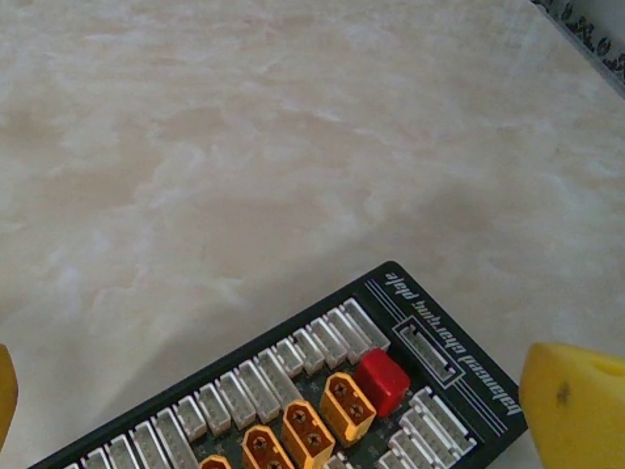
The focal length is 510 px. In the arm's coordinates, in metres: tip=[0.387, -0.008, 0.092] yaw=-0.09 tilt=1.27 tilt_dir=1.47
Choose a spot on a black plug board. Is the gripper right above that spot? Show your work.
Black plug board: at (307, 406)
Where the gripper would land: (271, 465)
Offset right in the image ≈ 0.011 m
Offset up in the image ≈ 0.015 m
Image right, in the arm's axes = (cos(yaw), sin(yaw)) = (cos(-0.09), sin(-0.09)) = (0.996, -0.090)
Image up, in the arm's axes = (-sin(yaw), cos(yaw)) = (0.090, 0.996)
Move = offset right × image right + offset up × image up = 0.011 × (0.996, -0.090) + 0.015 × (0.090, 0.996) = (0.012, 0.014) m
New position = tip + move = (0.387, -0.008) + (0.012, 0.014) = (0.399, 0.006) m
Distance to move = √(0.012² + 0.014²) = 0.018 m
Lined up (within 0.02 m)? 0.018 < 0.02, so yes
